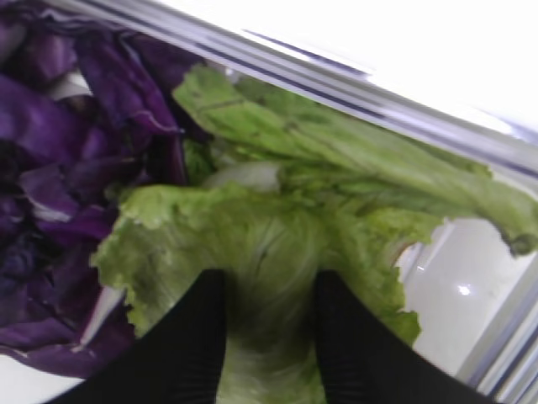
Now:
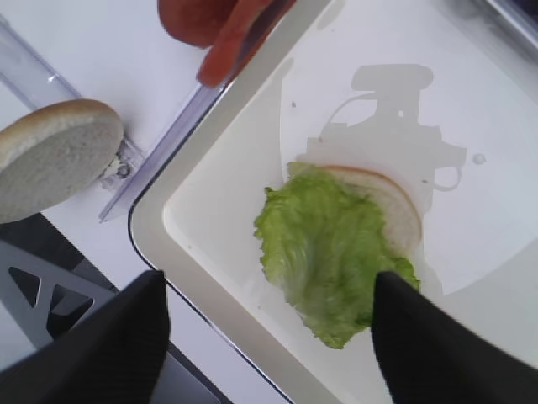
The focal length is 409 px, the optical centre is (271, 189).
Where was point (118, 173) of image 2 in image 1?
out of view
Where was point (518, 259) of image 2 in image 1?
out of view
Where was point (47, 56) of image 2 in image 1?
out of view
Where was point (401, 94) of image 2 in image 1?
out of view
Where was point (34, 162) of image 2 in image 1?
out of view
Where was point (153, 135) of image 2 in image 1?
out of view
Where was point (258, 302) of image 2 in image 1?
out of view
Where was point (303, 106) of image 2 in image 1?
out of view
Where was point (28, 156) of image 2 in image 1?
out of view
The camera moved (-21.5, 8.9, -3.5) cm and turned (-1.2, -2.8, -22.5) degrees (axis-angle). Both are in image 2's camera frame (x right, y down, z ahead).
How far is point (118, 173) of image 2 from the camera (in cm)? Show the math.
Same point in image 1: out of view, so can't triangulate
Depth by eye: about 28.1 cm
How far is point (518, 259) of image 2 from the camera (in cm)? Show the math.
Same point in image 1: out of view, so can't triangulate
Depth by eye: about 22.8 cm
